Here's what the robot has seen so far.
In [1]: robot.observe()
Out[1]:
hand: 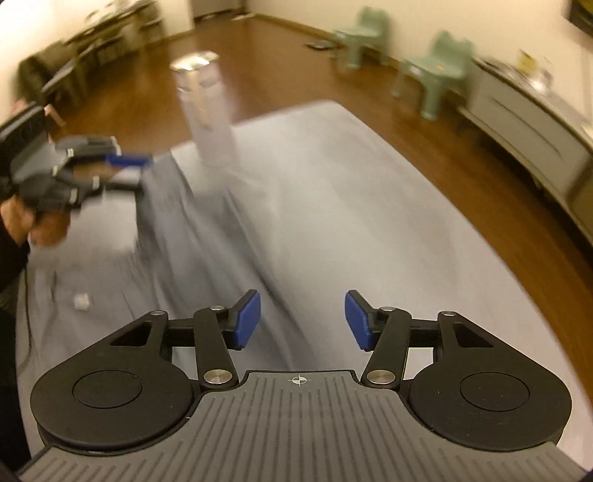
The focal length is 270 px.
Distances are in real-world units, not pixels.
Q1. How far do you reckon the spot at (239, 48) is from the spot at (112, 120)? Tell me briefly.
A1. About 145cm.

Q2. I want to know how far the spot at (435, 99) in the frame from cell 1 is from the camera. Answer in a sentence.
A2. Its depth is about 123cm.

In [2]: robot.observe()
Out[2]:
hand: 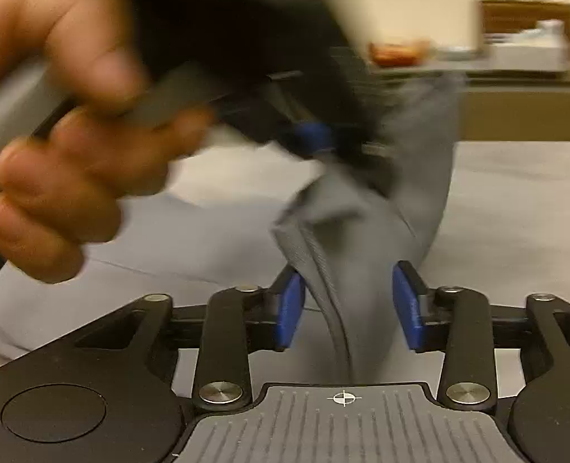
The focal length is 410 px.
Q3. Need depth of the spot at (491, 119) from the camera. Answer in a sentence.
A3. The camera is 126cm from the spot at (491, 119).

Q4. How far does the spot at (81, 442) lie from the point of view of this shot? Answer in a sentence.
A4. That's 5cm.

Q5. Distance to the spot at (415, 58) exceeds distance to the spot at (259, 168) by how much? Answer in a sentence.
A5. It's 83cm deeper.

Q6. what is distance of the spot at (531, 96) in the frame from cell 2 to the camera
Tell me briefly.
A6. Somewhere near 117cm.

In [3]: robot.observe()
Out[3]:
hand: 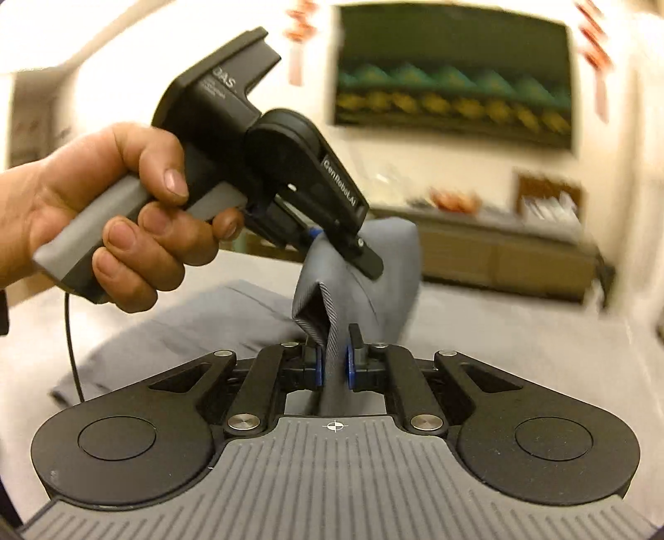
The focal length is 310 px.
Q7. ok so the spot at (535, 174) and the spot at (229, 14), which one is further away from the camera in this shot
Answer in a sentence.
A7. That's the spot at (229, 14).

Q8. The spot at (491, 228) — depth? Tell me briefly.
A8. 126cm or so.

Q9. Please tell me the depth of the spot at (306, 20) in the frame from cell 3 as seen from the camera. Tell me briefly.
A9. Maybe 154cm.

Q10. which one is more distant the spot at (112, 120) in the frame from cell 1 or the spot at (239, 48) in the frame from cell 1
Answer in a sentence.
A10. It would be the spot at (239, 48) in the frame from cell 1.

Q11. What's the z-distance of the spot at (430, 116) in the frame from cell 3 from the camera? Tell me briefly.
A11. Approximately 144cm.

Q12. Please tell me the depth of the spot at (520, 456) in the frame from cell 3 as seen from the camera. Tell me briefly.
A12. 5cm, roughly.

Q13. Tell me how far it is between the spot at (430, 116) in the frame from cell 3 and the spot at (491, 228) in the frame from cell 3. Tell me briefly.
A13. About 66cm apart.

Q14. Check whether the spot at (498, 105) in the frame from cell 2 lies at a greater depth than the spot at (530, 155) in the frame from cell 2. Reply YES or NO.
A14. YES

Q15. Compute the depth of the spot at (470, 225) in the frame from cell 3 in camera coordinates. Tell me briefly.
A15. About 129cm from the camera.

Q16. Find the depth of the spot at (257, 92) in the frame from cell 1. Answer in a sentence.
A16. The camera is 165cm from the spot at (257, 92) in the frame from cell 1.

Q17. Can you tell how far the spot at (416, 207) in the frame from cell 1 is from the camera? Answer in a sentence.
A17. It's roughly 35cm from the lens.

